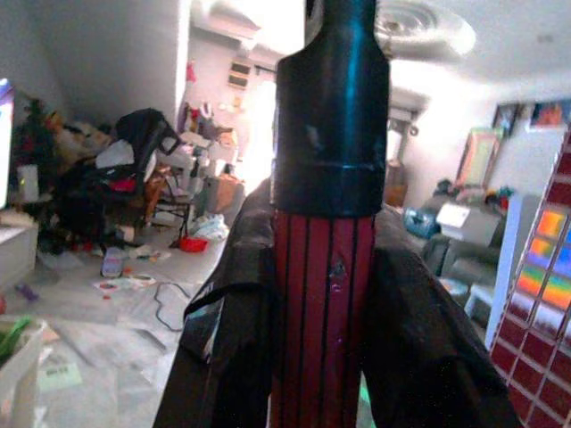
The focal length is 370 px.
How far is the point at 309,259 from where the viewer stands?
0.067 meters

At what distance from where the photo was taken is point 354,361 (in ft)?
0.240

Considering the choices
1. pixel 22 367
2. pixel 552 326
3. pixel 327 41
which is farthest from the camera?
pixel 22 367

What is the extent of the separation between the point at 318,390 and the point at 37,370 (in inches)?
46.46

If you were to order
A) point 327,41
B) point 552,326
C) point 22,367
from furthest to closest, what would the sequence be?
point 22,367, point 552,326, point 327,41

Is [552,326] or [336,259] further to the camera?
[552,326]

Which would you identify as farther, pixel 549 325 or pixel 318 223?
pixel 549 325

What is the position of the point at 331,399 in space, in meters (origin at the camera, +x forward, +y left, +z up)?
(0.075, -0.009, -0.039)

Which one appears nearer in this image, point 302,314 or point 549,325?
point 302,314

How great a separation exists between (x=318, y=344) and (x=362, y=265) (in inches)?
0.71

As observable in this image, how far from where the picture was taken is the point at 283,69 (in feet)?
0.214

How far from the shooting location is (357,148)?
0.061 m

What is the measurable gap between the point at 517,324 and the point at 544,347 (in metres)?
0.061

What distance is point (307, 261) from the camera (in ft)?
0.219

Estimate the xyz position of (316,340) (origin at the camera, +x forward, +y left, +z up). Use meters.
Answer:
(0.071, -0.006, -0.025)

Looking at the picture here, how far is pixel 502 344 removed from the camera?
2.100ft

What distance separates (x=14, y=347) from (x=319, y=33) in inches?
42.04

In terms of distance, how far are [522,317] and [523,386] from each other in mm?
108

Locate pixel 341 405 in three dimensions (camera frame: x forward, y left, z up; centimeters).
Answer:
(7.6, -1.1, -4.1)

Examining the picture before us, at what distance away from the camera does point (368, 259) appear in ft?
0.224

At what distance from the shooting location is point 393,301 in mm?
65

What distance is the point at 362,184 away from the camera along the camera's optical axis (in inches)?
2.46

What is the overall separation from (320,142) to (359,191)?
0.011m
